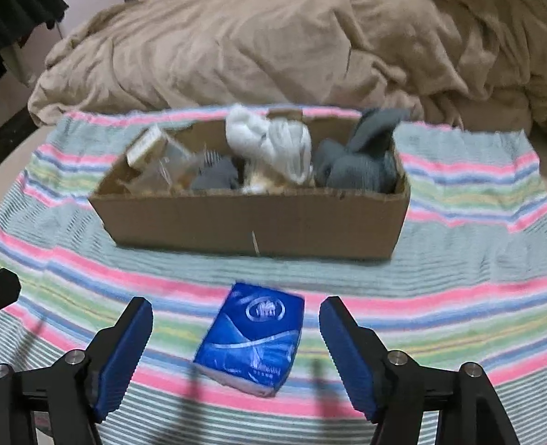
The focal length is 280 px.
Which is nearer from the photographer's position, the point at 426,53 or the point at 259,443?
the point at 259,443

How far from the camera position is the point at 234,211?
0.635 feet

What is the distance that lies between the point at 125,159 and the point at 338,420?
0.292 meters

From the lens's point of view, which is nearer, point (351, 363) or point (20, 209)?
point (351, 363)

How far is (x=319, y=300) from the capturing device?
208 millimetres

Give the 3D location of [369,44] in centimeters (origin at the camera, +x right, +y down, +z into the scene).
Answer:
(14.3, -24.7, 32.6)

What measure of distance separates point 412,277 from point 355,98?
251 millimetres

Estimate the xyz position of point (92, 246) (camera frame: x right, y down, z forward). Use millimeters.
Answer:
(-182, 24, 245)

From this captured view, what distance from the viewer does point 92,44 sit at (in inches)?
18.14

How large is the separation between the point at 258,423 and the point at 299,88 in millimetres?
382

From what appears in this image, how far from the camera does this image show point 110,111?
1.538 ft

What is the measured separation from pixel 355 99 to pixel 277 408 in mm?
362

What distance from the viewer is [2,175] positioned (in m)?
0.413

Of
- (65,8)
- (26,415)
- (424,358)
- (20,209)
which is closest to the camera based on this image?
(26,415)

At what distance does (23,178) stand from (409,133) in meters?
0.576

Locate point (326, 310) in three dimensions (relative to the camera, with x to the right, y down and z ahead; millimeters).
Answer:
(23, 36, 113)

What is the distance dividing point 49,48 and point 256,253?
2.026 meters

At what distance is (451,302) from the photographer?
0.191m

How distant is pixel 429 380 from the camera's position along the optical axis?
6.7 cm

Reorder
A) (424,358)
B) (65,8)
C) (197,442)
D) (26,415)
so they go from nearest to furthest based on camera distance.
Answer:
(26,415), (197,442), (424,358), (65,8)

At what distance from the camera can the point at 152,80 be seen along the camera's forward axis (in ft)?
1.376

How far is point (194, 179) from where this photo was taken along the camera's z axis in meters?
0.231

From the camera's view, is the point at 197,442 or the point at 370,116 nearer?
the point at 197,442
